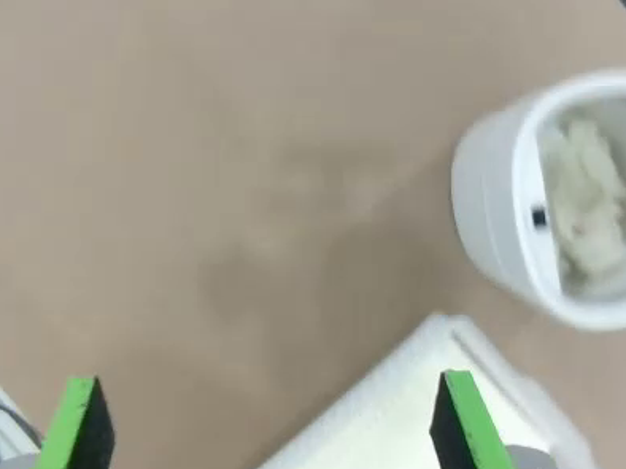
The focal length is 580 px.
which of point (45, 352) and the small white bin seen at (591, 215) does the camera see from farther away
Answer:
Point (45, 352)
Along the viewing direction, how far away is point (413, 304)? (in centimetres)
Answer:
Approx. 41.9 centimetres
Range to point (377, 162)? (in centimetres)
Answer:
Approx. 41.0 centimetres
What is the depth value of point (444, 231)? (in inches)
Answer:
Approx. 16.3 inches
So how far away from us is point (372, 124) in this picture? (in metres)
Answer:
Approx. 0.407 metres
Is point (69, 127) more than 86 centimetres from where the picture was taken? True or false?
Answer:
False
